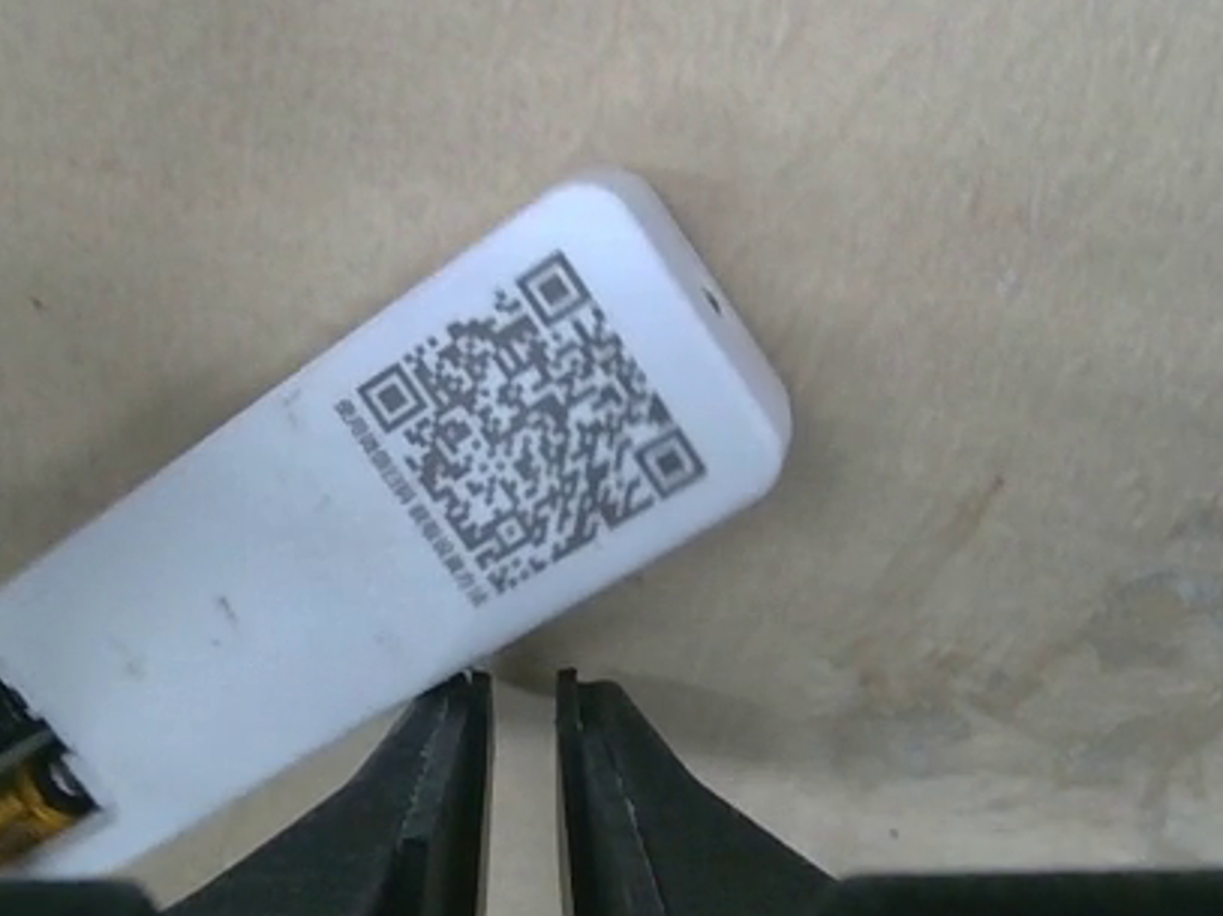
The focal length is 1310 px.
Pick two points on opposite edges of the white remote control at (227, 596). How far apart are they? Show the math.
Actual span ≈ 3.4 cm
Edges: (149, 482), (326, 739)
Apparent span = sqrt((326 - 149)^2 + (739 - 482)^2) = 312 px
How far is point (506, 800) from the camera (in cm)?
16.7
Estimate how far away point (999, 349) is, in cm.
13.7
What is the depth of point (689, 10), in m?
0.13
